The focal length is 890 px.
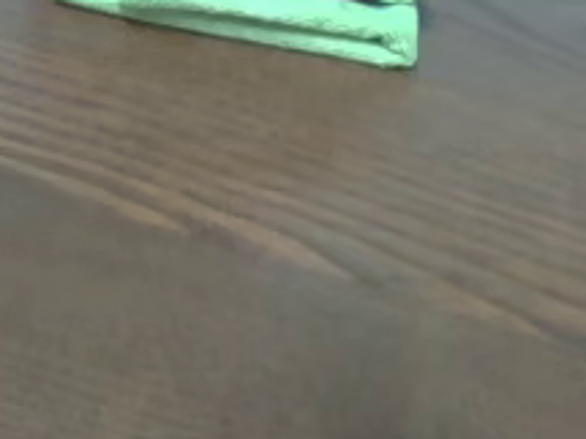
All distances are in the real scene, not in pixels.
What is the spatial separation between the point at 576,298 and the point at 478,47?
18.1 cm

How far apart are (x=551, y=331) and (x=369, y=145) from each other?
0.389ft

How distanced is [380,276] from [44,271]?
0.371ft

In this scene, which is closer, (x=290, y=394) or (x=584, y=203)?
(x=290, y=394)

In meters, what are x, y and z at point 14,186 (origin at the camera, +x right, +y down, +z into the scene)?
(-0.096, -0.011, 0.340)

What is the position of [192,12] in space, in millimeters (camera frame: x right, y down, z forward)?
(-42, -92, 419)

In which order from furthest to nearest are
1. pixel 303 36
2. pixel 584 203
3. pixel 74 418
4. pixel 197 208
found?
1. pixel 303 36
2. pixel 584 203
3. pixel 197 208
4. pixel 74 418

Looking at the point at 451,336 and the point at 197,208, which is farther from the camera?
the point at 197,208

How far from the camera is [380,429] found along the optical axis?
0.899ft

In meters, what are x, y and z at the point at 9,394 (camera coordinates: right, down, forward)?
(-0.081, 0.051, 0.273)

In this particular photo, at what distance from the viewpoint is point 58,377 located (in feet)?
0.914

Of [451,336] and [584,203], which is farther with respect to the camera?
[584,203]

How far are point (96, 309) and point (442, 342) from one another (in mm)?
115

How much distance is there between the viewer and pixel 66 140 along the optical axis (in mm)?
363

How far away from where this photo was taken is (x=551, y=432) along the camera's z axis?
27.9 cm

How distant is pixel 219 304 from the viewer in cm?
30.7

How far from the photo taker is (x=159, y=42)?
423 millimetres

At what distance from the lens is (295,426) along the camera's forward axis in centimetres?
27.2

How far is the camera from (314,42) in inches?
16.78

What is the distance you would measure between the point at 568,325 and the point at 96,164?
187 millimetres

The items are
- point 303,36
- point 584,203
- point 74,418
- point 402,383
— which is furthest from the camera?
point 303,36

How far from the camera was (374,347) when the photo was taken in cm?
30.0

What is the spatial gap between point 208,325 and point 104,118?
0.116 m
